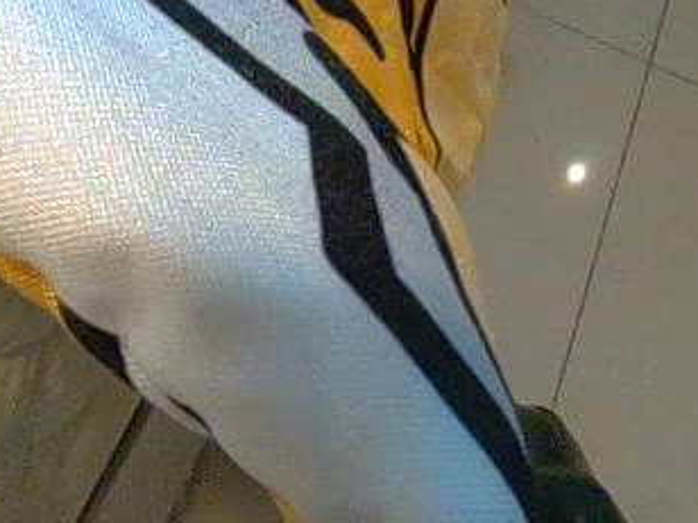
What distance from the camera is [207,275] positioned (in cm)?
5.9

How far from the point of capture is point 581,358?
2.577ft

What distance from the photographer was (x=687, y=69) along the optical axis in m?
0.97

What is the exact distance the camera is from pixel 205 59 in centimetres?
6.3

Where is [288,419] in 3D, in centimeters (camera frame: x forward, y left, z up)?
(5.9, 0.4, -1.0)

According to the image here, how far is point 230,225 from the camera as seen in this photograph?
59 millimetres

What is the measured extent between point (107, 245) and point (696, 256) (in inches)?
34.39

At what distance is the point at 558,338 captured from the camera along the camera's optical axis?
0.79 metres

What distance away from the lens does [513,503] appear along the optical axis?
59mm

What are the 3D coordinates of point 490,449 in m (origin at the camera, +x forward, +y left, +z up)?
(0.059, -0.009, -0.012)

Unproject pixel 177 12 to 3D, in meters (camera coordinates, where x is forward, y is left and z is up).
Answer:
(0.064, 0.011, 0.017)

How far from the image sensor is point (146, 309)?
2.40 inches

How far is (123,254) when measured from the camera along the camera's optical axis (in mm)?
60
